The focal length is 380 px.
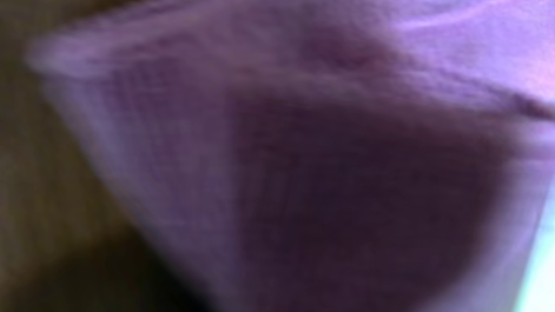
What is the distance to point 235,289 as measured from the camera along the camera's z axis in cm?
7.8

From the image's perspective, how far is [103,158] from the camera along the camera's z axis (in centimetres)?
6.7

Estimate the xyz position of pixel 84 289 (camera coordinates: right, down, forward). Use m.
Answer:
(-0.035, 0.024, 0.072)

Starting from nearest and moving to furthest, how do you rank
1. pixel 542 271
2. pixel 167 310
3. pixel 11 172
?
pixel 11 172 → pixel 167 310 → pixel 542 271

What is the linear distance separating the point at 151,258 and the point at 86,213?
0.015m

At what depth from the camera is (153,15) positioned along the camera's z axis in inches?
2.58

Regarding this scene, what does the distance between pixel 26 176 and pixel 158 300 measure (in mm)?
36

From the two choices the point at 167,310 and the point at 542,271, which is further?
the point at 542,271

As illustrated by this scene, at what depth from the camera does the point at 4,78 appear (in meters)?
0.057

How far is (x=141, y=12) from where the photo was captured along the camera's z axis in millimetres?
64

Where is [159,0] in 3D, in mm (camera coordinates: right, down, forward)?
(-19, -26, 65)

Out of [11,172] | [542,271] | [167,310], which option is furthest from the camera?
[542,271]

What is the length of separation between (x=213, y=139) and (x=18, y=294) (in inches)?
1.60

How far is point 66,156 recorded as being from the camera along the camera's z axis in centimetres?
6.4

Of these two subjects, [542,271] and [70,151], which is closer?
[70,151]

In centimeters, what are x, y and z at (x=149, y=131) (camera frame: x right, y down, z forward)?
(-2.2, -0.4, 6.9)

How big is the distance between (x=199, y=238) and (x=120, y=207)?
0.051 feet

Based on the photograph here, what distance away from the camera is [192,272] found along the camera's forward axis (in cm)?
7.9

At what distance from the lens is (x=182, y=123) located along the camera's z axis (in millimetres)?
71

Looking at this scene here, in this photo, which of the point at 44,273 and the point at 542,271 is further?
the point at 542,271

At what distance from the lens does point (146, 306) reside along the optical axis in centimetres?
8.1
